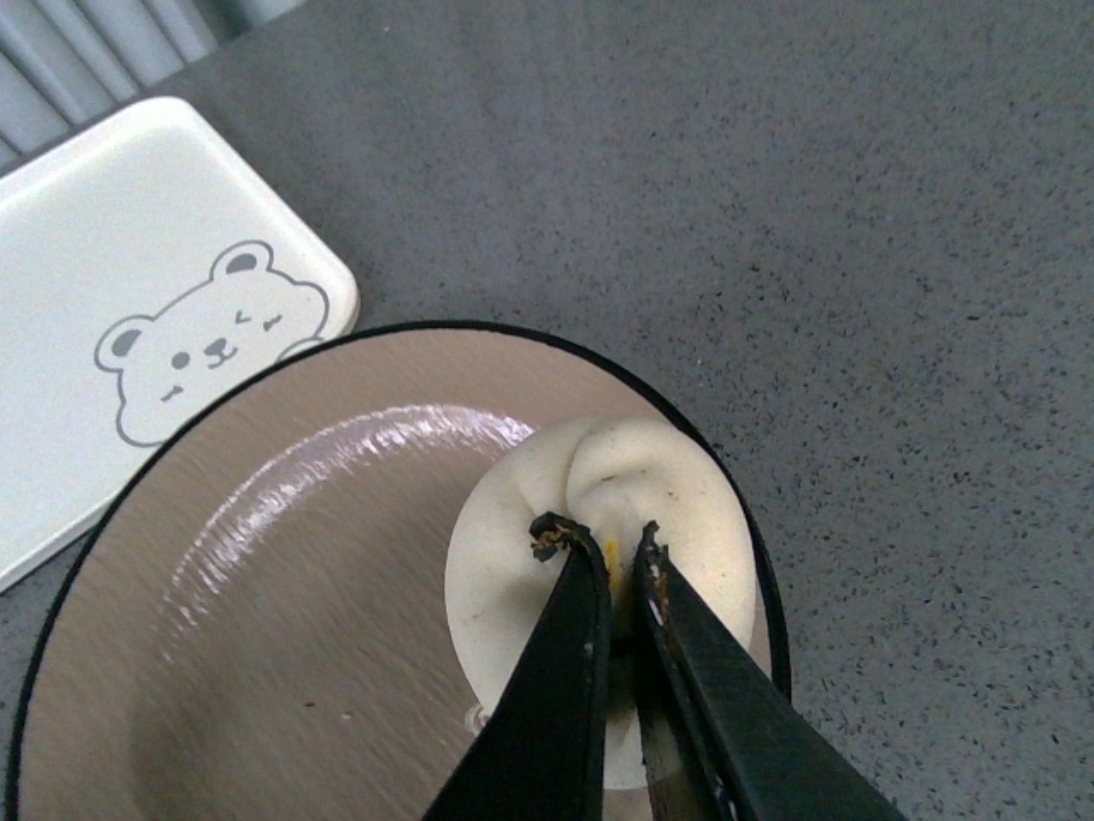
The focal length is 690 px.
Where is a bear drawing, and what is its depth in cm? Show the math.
Location: (204, 334)
Edges: (118, 393), (298, 280)
Apparent span = √((298 − 118)² + (393 − 280)²) = 213 px
Real span ≈ 10.1 cm
Depth = focal length × real span ÷ apparent span = 690 × 10.1 ÷ 213 = 32.7 cm
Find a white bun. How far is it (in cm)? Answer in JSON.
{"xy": [682, 498], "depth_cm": 10.3}
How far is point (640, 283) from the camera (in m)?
0.309
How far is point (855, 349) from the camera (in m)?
0.273
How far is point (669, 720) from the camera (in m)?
0.070
